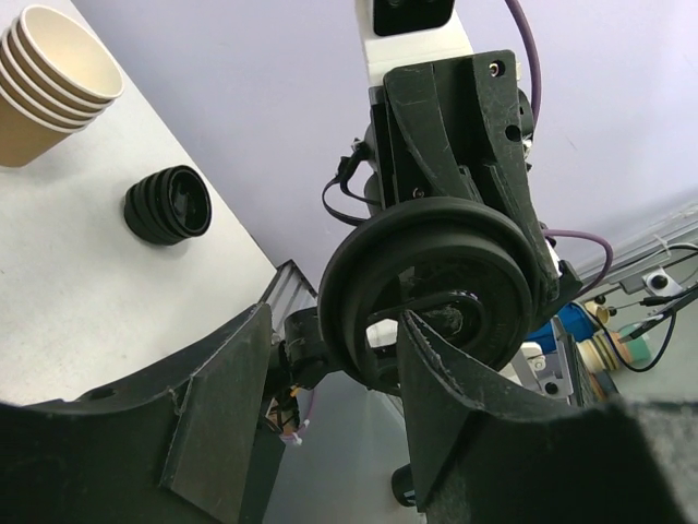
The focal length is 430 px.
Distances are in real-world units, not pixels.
How far is the point at <107, 222> located from the point at <603, 27>? Roughly is fine.
745 millimeters
Tell me whether the point at <59, 87> is closer to the camera than the point at <239, 233>. Yes or no?
yes
Measured from the camera, is the point at <603, 27> farther than the point at <107, 222>? Yes or no?
yes
the depth at the point at <84, 117>? Roughly is fine.
386 millimeters
From where the camera sits, does the point at <235, 151> lie nearer than the point at <394, 416>? Yes or no?
yes
